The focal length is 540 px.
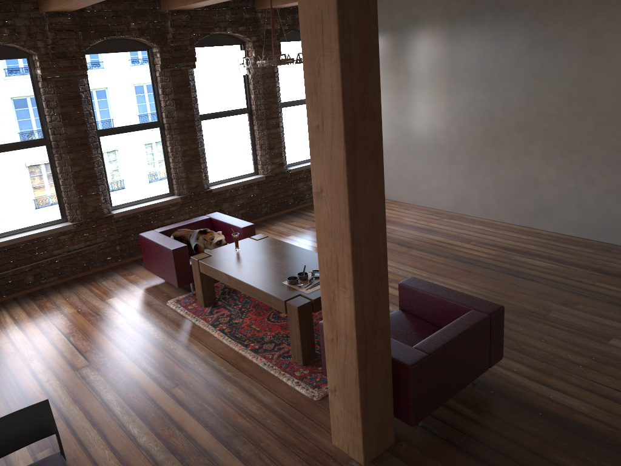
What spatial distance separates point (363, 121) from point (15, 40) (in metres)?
4.82

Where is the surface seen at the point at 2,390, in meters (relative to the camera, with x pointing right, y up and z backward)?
(-2.55, -1.51, -4.45)

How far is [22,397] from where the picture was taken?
4.32 metres

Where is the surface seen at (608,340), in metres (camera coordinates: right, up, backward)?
(2.48, -1.10, -4.47)

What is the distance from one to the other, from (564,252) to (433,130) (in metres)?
2.68

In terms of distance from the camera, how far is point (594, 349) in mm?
4358

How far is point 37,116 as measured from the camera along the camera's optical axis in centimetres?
634

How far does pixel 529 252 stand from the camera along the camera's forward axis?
640cm

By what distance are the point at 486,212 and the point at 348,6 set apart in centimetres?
566

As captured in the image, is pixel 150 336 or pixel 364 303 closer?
pixel 364 303

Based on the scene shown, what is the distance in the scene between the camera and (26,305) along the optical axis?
6.04 metres

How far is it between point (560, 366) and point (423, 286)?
3.92 ft

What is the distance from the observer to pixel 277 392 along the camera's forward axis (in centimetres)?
413

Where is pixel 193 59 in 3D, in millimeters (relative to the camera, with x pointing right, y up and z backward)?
(-1584, 2010, -7250)

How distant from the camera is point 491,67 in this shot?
7089 millimetres

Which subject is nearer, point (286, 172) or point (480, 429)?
point (480, 429)

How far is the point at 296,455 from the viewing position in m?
3.47

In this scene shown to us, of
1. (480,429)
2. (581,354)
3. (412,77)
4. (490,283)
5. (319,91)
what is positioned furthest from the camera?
(412,77)

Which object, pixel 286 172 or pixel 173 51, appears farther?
pixel 286 172

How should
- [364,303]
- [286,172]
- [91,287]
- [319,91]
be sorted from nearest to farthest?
[319,91]
[364,303]
[91,287]
[286,172]

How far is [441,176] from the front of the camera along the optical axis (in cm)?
812

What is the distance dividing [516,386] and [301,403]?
1594 mm

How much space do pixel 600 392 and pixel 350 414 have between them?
1.90 m
